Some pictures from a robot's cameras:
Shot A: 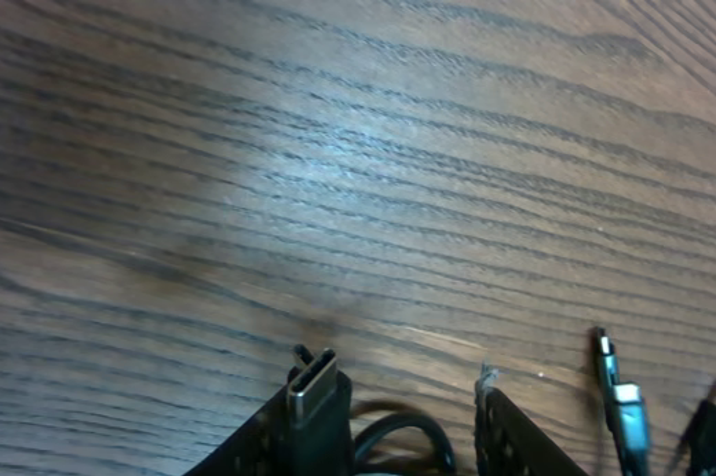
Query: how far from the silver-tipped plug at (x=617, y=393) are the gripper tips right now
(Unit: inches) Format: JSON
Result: {"result_in": 5.0}
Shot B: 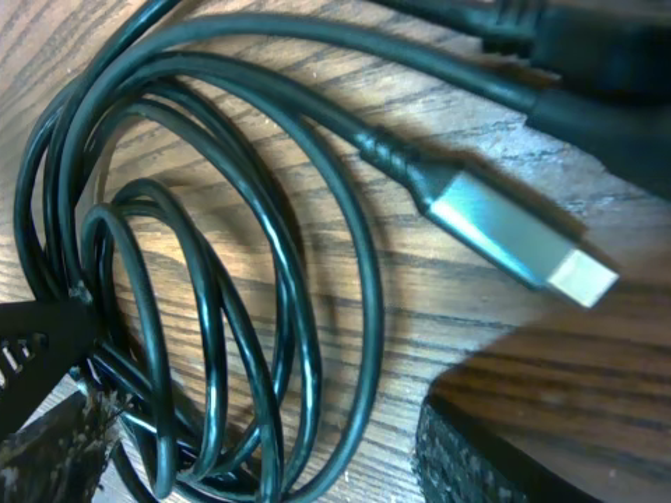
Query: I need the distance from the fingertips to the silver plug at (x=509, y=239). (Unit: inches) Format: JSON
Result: {"result_in": 2.3}
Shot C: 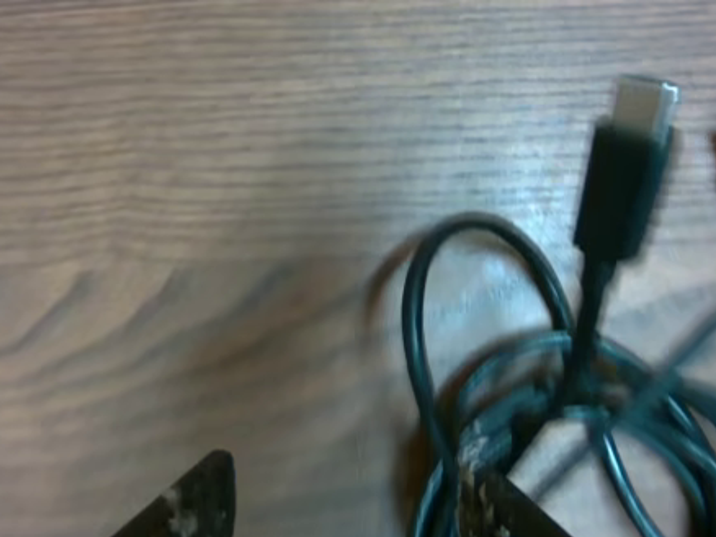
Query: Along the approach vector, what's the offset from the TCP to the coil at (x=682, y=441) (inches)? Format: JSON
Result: {"result_in": 1.8}
